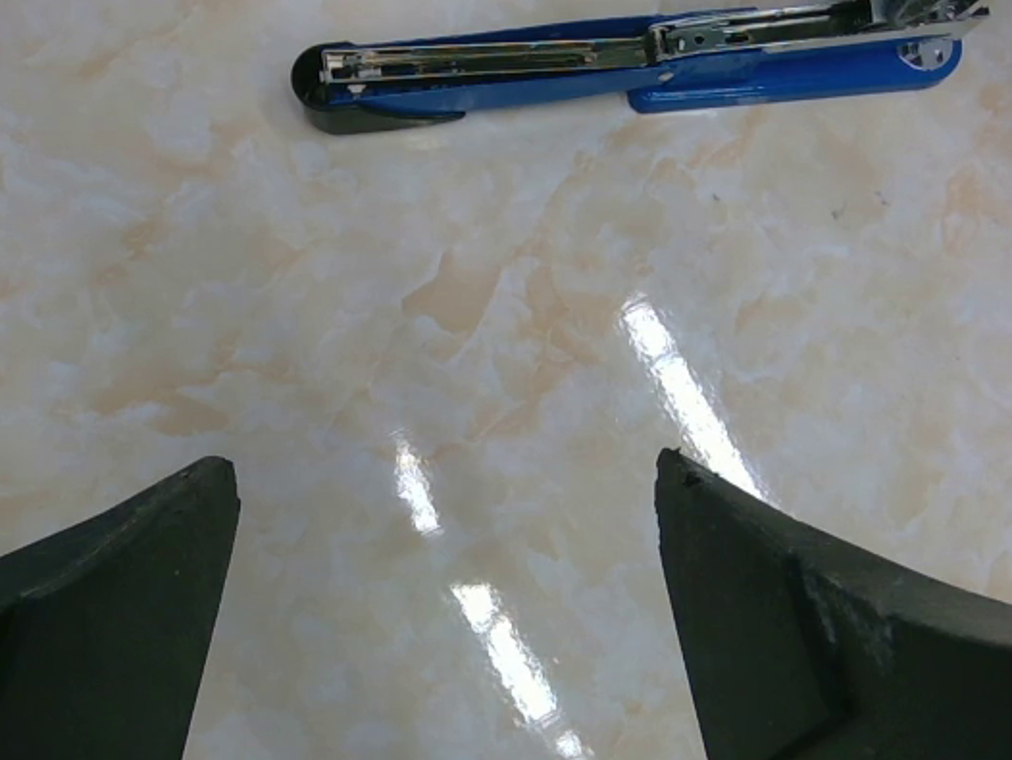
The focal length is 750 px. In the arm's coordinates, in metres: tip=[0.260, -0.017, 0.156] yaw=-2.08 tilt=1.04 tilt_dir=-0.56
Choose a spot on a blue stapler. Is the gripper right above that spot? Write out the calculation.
Blue stapler: at (891, 39)
Where the gripper would land: (417, 489)
Gap right in the image ≈ 0.196 m
Gap up in the image ≈ 0.184 m
Image right, in the arm's axes = (cos(yaw), sin(yaw)) = (cos(-2.08), sin(-2.08)) = (-0.487, -0.873)
Image up, in the arm's axes = (-sin(yaw), cos(yaw)) = (0.873, -0.487)
Move = gap right · image right + gap up · image up = 0.196 · (-0.487, -0.873) + 0.184 · (0.873, -0.487) = (0.065, -0.261) m
New position = tip + move = (0.260, -0.017) + (0.065, -0.261) = (0.325, -0.278) m
Distance to move = √(0.065² + (-0.261)²) = 0.269 m
Lined up (within 0.02 m)? 0.269 ≥ 0.02, so no
